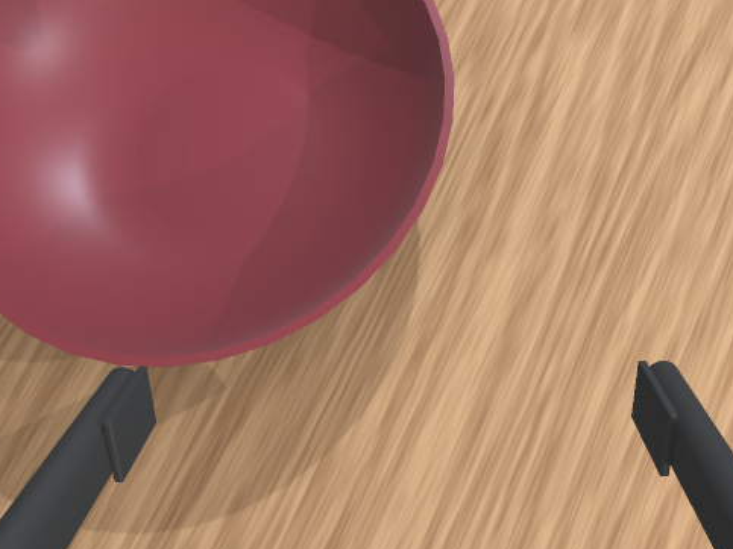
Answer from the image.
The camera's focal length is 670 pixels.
(1) In this picture, how far from the camera is the bowl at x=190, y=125?
Solution: 260 mm
(2) In this picture, how far from the camera is the spot at x=465, y=20?
Solution: 270 mm
(3) In this picture, how far from the camera is the spot at x=38, y=367?
Solution: 240 mm
(4) Could you work out how far sideways the hand has to go to line up with the bowl?
Solution: 82 mm left
(5) How far left/right must the TCP travel to sit in line with the spot at x=465, y=20?
Solution: 25 mm right
(6) Is the spot at x=38, y=367 rightward of where the gripper currently is?
Solution: no
(7) Should the gripper go up or down in the onboard camera view so it's aimed squarely at the bowl?
Solution: up
